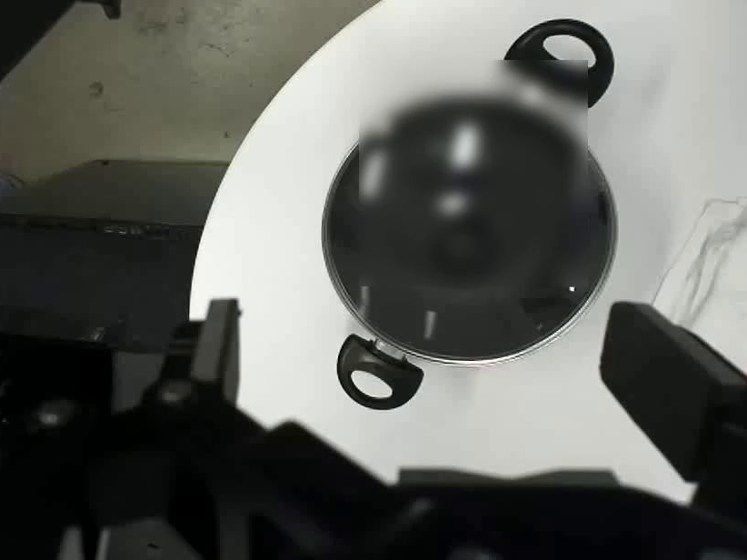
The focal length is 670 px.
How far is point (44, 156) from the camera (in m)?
1.73
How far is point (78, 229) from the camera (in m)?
1.13
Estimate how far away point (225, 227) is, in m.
0.77
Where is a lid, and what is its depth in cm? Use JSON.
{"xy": [468, 232], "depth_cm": 65.8}
